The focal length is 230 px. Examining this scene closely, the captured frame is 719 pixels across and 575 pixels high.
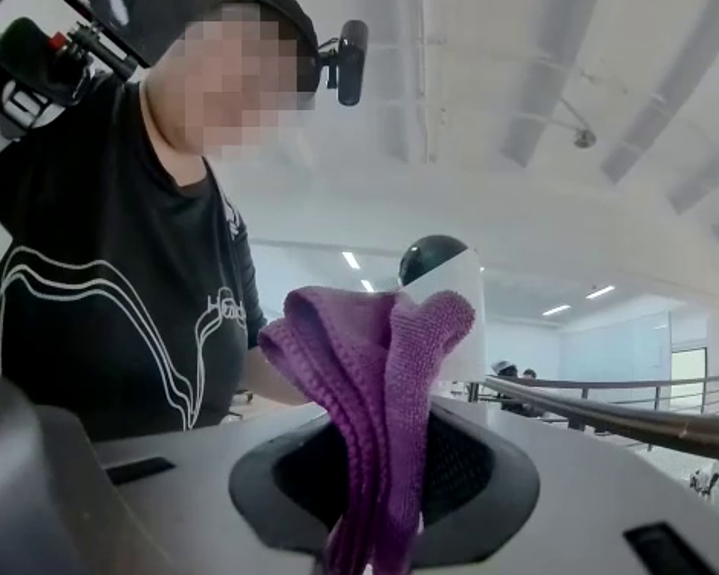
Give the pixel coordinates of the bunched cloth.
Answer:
[377,366]

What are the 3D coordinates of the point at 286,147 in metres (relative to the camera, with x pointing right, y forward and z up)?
(-1.048, 2.897, 1.929)

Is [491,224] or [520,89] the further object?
[491,224]

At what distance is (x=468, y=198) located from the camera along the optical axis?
277.0cm

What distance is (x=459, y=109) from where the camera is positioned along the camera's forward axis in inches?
78.29

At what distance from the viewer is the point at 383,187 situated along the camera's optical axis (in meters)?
3.054

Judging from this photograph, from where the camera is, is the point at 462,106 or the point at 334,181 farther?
the point at 334,181

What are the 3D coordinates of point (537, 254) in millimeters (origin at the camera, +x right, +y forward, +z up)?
(2405, 2569, 451)

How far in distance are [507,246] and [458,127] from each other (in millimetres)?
1648

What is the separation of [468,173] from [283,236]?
2871 mm

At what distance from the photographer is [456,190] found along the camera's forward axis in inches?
110.62

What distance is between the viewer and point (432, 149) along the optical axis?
2498 millimetres

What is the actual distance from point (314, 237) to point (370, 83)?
2.105 metres

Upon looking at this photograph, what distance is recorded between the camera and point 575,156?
2.000 m

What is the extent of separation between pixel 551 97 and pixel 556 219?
65.69 inches

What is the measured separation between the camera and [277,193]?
3.485 metres

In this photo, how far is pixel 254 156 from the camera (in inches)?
121.23
